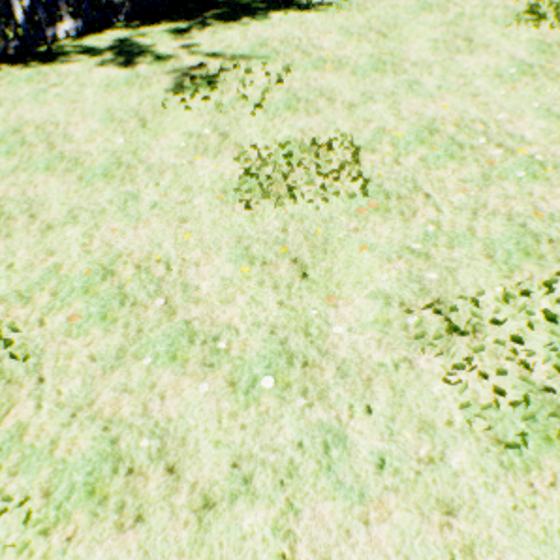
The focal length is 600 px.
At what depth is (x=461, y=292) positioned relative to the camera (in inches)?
196

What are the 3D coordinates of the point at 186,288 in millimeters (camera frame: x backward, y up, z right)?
(-5498, -94, -846)

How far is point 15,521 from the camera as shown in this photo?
386 cm

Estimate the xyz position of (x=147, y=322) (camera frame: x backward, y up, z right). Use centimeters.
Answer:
(-521, -38, -115)

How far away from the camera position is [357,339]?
473 cm

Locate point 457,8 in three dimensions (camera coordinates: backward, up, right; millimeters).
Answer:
(-10061, 4326, 2863)

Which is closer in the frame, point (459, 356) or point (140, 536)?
point (140, 536)

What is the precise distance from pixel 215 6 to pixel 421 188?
7.51 m

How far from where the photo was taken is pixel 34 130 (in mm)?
8600

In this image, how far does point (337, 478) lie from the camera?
3.80 metres

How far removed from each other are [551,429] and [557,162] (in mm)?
3407

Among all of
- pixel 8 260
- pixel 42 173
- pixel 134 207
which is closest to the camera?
pixel 8 260

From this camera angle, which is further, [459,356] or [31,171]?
[31,171]

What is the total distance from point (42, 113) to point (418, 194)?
19.2 feet

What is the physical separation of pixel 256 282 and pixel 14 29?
27.1 ft

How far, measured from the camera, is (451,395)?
4187 millimetres

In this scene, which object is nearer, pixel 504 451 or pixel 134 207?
pixel 504 451

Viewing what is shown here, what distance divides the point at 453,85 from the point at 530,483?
577 centimetres

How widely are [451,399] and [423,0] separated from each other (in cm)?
851

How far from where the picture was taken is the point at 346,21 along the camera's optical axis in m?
10.3

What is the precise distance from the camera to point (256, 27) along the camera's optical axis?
34.9 ft

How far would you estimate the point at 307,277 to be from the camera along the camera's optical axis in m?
5.40

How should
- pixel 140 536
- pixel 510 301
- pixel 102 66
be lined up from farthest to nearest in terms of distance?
pixel 102 66 → pixel 510 301 → pixel 140 536
